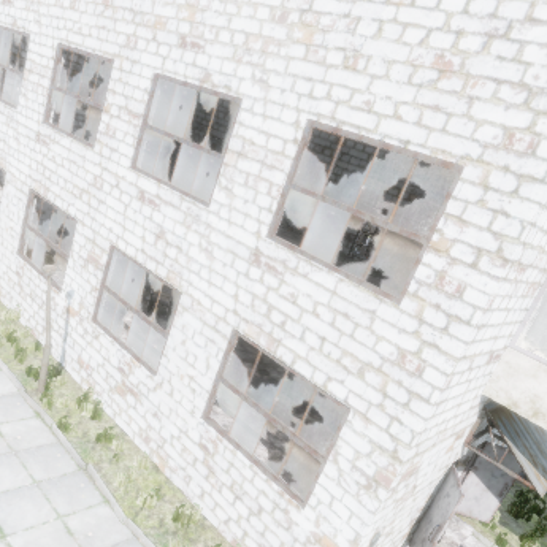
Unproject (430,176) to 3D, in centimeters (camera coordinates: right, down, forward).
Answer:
(509, -304, 1725)

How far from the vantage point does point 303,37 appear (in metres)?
9.10

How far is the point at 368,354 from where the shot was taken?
7977mm

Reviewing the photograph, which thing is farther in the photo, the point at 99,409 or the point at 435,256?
the point at 99,409

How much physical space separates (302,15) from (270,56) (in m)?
0.83

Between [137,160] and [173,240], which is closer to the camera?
[173,240]

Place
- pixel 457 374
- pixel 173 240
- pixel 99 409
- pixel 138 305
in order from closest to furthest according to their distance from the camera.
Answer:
1. pixel 457 374
2. pixel 173 240
3. pixel 99 409
4. pixel 138 305

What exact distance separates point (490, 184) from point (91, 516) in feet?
28.6

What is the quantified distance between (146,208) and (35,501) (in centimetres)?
646

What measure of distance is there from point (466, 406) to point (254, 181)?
5607mm

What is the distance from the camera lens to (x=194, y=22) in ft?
35.5

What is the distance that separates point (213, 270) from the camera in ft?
33.4

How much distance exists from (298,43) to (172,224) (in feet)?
14.1

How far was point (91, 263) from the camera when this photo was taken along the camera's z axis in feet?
42.2

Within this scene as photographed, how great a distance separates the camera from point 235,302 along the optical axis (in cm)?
977

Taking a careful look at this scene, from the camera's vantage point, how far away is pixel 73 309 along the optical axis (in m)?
13.3

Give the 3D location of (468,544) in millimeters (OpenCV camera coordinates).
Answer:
(4794, 6716, 12060)

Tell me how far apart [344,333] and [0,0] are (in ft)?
51.4

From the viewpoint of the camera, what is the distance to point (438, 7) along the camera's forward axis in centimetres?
768

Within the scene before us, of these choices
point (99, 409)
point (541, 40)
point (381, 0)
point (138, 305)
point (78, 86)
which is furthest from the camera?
point (78, 86)

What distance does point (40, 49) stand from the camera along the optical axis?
14740 millimetres

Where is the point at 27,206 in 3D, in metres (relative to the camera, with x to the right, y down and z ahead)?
(-7.35, -1.91, 15.11)

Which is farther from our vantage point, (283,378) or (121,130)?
(283,378)
